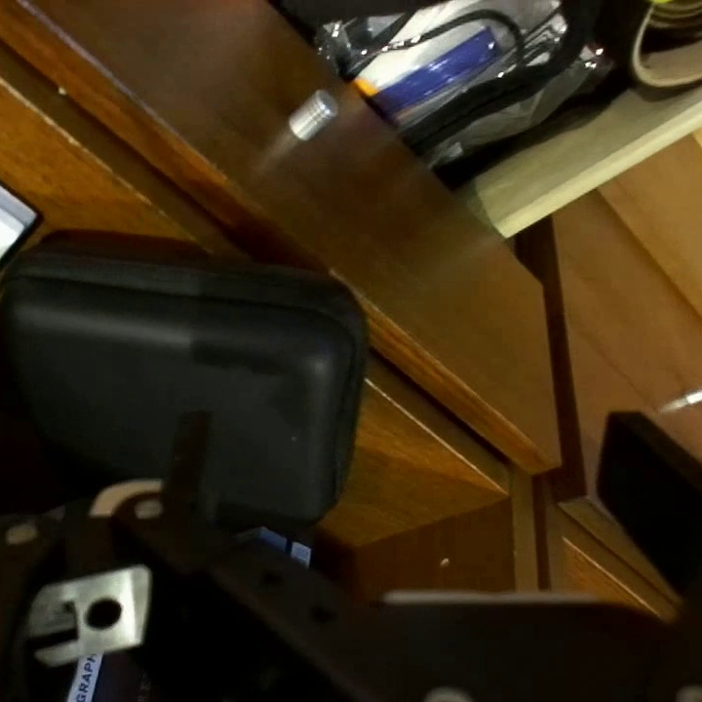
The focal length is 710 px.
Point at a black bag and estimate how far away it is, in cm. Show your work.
Position in the image: (162, 339)
Opposite edges: (12, 362), (357, 411)
Span in the image = sqrt((357 - 12)**2 + (411 - 362)**2) = 348 px
Physical span ~ 12.3 cm
Depth = focal length * physical span / span in the image = 710 * 12.3 / 348 = 25.1 cm
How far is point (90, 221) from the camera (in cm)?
25.3
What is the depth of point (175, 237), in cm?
25.2
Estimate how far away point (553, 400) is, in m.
0.342
